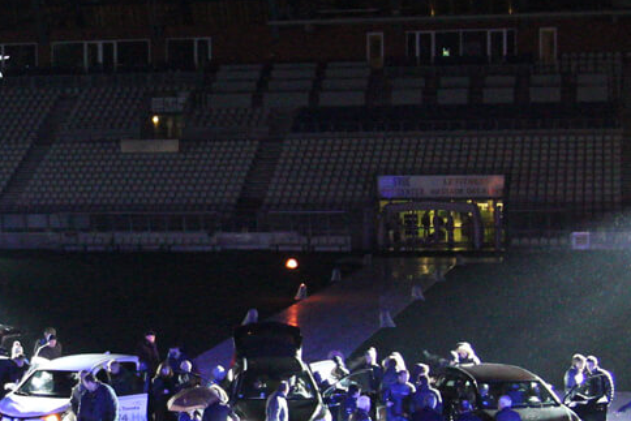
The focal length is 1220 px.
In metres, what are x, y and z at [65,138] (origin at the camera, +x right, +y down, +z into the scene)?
(-11.80, -3.41, 57.31)

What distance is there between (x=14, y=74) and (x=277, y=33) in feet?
44.0

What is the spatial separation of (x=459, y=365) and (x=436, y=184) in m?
31.4

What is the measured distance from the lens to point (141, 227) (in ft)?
166

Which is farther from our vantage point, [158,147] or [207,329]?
[158,147]

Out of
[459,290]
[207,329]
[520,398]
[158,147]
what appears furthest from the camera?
[158,147]

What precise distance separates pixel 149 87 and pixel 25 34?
752 cm

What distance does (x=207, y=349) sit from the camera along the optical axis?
85.2 ft

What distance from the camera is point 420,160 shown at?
171ft

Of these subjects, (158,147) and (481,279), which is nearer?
(481,279)

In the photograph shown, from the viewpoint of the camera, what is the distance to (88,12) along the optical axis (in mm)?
60734

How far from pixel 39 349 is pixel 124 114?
3822 cm

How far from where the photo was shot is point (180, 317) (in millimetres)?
30607

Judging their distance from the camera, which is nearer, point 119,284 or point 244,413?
point 244,413

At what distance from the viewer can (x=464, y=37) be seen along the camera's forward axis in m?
58.2

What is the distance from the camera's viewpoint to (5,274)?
40.3 m

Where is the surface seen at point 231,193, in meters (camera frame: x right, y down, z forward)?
(-3.62, -0.73, 52.42)

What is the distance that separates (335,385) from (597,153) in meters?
35.4

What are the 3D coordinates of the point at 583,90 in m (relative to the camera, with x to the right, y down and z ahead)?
(11.78, -5.25, 55.45)

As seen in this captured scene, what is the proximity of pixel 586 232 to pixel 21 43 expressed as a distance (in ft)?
100

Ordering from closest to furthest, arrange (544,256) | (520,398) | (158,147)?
(520,398), (544,256), (158,147)

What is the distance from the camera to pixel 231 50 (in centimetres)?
6043

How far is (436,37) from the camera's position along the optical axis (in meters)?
58.4
